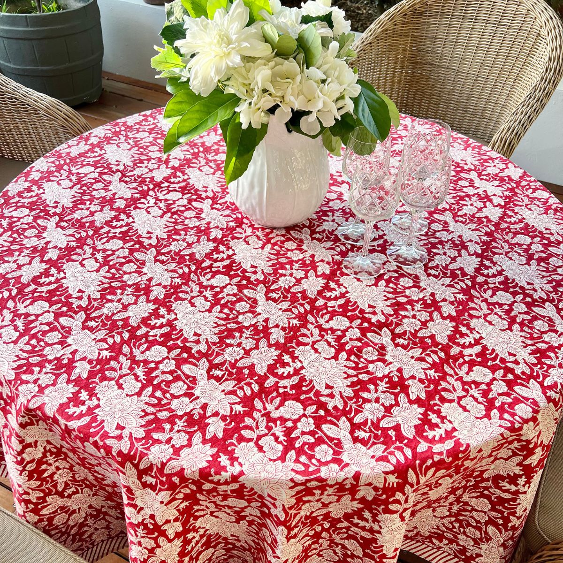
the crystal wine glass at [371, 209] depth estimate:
4.6 feet
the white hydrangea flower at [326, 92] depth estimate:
4.3 feet
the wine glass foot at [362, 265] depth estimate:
4.7 feet
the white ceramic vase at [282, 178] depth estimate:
4.7 feet
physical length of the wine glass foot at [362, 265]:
0.2 feet
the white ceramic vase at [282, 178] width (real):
0.5 feet
